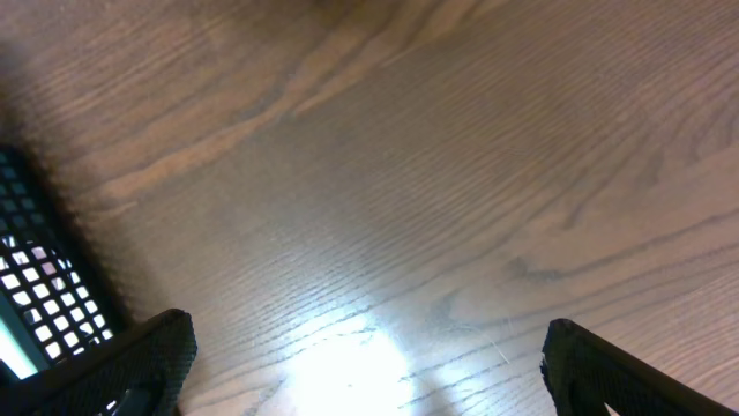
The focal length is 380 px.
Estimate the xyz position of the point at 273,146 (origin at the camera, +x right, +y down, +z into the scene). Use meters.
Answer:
(-0.071, -0.046, 0.285)

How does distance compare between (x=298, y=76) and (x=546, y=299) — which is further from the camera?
(x=546, y=299)

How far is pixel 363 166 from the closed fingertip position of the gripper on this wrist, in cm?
20.4

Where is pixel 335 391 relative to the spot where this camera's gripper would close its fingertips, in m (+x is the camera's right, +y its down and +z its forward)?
(-0.025, 0.119, 0.215)

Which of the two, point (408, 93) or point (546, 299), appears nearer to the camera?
point (408, 93)

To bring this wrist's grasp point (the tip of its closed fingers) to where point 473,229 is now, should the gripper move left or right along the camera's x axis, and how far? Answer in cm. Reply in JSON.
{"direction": "right", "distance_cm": 8.5}

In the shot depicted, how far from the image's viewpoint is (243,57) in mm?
277

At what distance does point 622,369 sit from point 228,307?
11.21 inches

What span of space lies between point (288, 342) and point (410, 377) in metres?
0.10

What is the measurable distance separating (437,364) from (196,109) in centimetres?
27.8

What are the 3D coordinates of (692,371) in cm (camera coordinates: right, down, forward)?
(27.6, 14.0, 31.4)

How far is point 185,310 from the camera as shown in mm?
299

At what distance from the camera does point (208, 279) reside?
297mm

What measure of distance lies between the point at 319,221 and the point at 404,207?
6.7cm

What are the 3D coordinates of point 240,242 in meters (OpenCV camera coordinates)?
(-0.098, 0.028, 0.294)

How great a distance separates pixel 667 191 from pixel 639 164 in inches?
1.30

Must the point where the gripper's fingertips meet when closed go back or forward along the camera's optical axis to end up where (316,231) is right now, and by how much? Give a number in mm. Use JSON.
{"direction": "forward", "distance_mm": 199}

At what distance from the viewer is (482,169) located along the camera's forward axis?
290mm

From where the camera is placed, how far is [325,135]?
285 mm

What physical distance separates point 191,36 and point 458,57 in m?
0.20

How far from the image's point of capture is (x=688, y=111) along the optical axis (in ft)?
0.94

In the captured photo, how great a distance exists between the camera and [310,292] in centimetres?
30.0

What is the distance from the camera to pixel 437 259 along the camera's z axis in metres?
0.30

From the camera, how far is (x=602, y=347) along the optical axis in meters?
0.08
